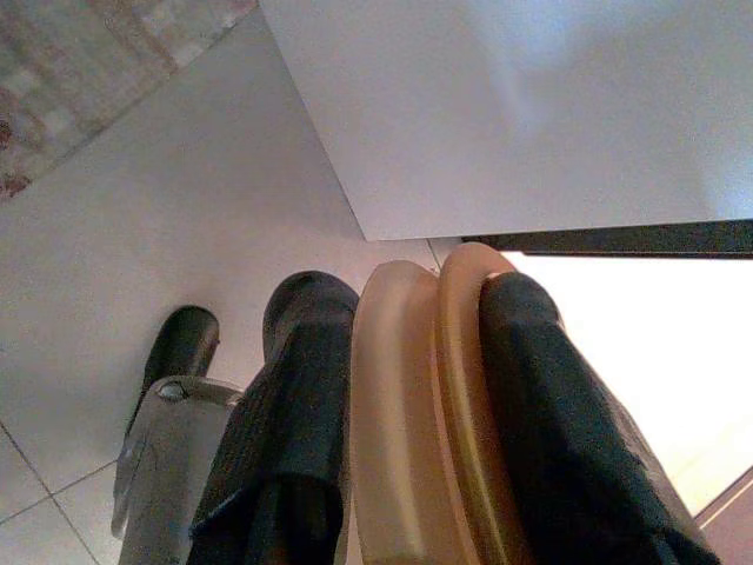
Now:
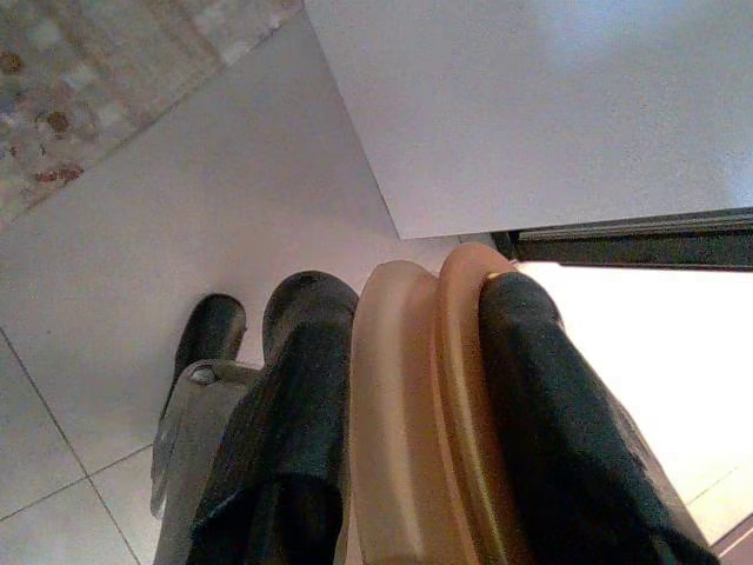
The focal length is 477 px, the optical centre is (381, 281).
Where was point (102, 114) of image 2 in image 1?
[48, 122]
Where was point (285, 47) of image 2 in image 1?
[241, 47]
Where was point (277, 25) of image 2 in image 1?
[230, 24]
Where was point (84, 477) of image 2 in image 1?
[47, 496]
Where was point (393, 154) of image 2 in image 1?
[354, 158]
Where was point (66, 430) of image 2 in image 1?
[26, 450]
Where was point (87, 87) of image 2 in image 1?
[30, 94]
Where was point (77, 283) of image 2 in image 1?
[30, 299]
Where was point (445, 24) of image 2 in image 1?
[394, 31]
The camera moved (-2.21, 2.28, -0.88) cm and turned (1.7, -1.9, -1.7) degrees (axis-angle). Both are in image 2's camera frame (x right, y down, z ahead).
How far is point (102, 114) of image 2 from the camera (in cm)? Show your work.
Same point in image 1: (48, 122)
Lens distortion: small
Corrected for the turn = (48, 122) rotated by (-1.7, 1.9, 1.7) degrees = (78, 132)
Disparity in x = 78 - 102 = -24 px
Pixels from centre = 78 - 381 = -303 px
Depth = (focal length * move right - pixels from centre * move ahead) / disparity = (477 * (-2.21) - (-303) * (-0.88)) / (-24) = (-1054.17 - 266.64) / (-24) = -1320.81 / (-24) = 55.0 cm
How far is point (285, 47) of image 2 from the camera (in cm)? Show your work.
Same point in image 1: (241, 47)
Lens distortion: small
Corrected for the turn = (241, 47) rotated by (-1.7, 1.9, 1.7) degrees = (266, 63)
Disparity in x = 266 - 285 = -19 px
Pixels from centre = 266 - 381 = -115 px
Depth = (focal length * move right - pixels from centre * move ahead) / disparity = (477 * (-2.21) - (-115) * (-0.88)) / (-19) = (-1054.17 - 101.2) / (-19) = -1155.37 / (-19) = 60.8 cm
